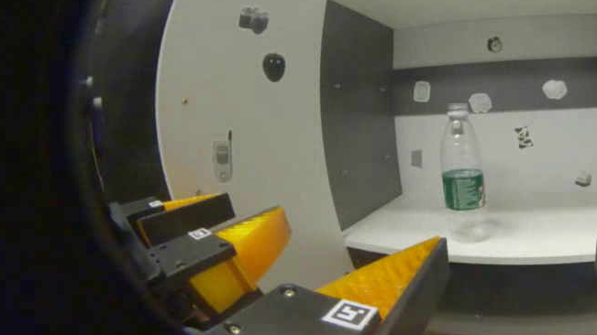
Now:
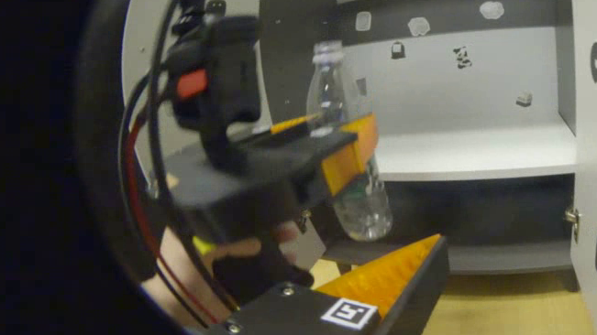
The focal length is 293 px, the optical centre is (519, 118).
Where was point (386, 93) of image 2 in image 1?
[443, 168]
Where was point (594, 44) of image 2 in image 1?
out of view
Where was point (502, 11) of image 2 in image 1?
[564, 91]
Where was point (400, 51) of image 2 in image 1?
[460, 127]
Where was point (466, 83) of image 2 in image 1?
[526, 163]
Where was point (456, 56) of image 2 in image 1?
[517, 135]
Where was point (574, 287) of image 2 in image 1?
out of view
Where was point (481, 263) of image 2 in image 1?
out of view
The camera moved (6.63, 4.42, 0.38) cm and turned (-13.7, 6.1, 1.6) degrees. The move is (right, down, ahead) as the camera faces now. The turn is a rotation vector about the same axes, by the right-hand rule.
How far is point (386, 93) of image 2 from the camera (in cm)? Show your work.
Match in image 1: (443, 168)
Lens distortion: too large to triangulate
Estimated depth ≈ 62.7 cm
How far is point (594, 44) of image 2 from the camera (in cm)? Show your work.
Match in image 1: out of view, so can't triangulate
Estimated depth ≈ 27.0 cm
